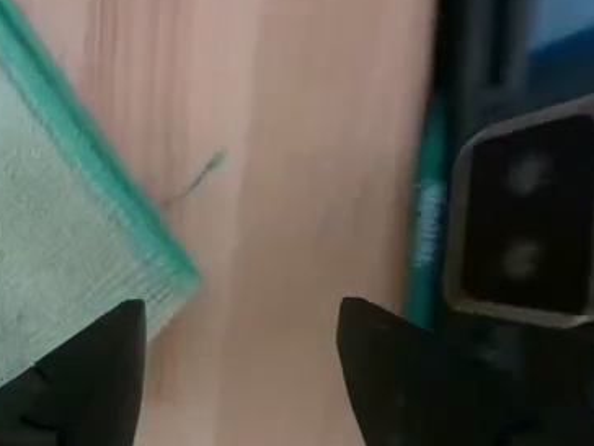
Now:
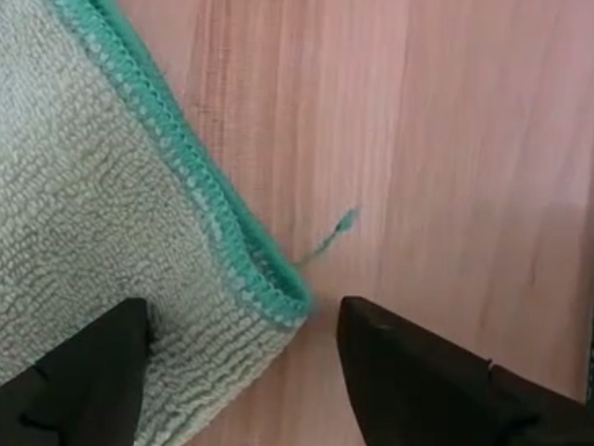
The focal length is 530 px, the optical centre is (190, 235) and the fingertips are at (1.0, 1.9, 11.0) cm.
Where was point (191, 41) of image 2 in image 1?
[85, 21]
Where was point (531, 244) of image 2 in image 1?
[357, 172]
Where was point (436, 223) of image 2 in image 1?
[285, 158]
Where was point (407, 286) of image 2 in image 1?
[264, 208]
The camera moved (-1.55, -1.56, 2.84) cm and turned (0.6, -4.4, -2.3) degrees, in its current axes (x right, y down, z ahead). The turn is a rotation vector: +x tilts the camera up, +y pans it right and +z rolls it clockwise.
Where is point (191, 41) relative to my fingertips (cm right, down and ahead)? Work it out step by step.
Match in image 1: (85, 21)
Lens distortion: small
Corrected for the turn = (85, 21) rotated by (-0.6, 4.4, 2.3) degrees = (135, 27)
Shift in x = 135 - 191 = -56 px
Pixels from centre = 135 - 190 = -55 px
Depth = (focal length × move right - pixels from centre × move ahead) / shift = (530 × (-1.55) - (-55) × 2.84) / (-56) = (-821.5 - (-156.2)) / (-56) = -665.3 / (-56) = 11.9 cm
Right of the camera = (x - centre x) × depth / focal length = (191 - 190) × 11.9 / 530 = 0.0 cm
Down from the camera = (y - centre y) × depth / focal length = (41 - 235) × 11.9 / 530 = -4.4 cm
Offset = (right, down, depth) - fingertips = (0.0, -4.4, 11.9) - (1.0, 1.9, 11.0) = (-1.0, -6.3, 0.9) cm
Between the fingers? no
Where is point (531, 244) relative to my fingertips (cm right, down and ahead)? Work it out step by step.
Match in image 1: (357, 172)
Lens distortion: small
Corrected for the turn = (357, 172) rotated by (-0.6, 4.4, 2.3) degrees = (405, 184)
Shift in x = 405 - 531 = -126 px
Pixels from centre = 405 - 190 = 215 px
Depth = (focal length × move right - pixels from centre × move ahead) / shift = (530 × (-1.55) - 215 × 2.84) / (-126) = (-821.5 - 610.6) / (-126) = -1432.1 / (-126) = 11.4 cm
Right of the camera = (x - centre x) × depth / focal length = (531 - 190) × 11.4 / 530 = 7.3 cm
Down from the camera = (y - centre y) × depth / focal length = (244 - 235) × 11.4 / 530 = 0.2 cm
Offset = (right, down, depth) - fingertips = (7.3, 0.2, 11.4) - (1.0, 1.9, 11.0) = (6.3, -1.7, 0.4) cm
Between the fingers? no
